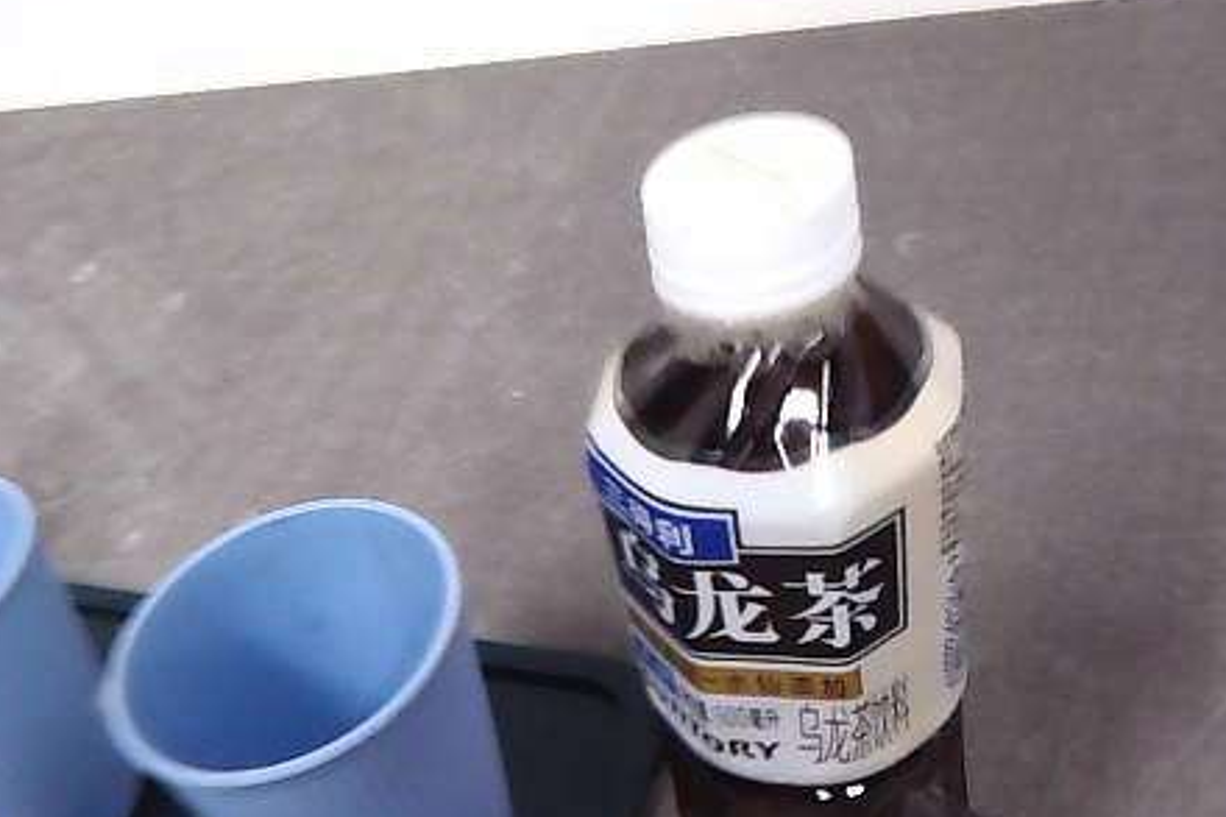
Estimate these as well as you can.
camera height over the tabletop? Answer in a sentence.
The camera is 30.1 centimeters above the tabletop.

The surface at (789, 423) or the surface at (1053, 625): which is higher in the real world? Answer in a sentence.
The one that's higher is the surface at (789, 423).

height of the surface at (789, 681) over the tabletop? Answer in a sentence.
The surface at (789, 681) is 13.4 centimeters above the tabletop.

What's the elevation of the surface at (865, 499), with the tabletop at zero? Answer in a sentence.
Relative to the tabletop, the height of the surface at (865, 499) is 16.7 centimeters.

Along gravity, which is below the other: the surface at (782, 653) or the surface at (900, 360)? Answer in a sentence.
Of the surface at (782, 653) and the surface at (900, 360), the surface at (782, 653) is lower.

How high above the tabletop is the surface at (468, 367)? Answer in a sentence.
The surface at (468, 367) is 0.0 centimeters above the tabletop.

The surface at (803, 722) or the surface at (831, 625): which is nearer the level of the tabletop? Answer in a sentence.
The one that's lower is the surface at (803, 722).

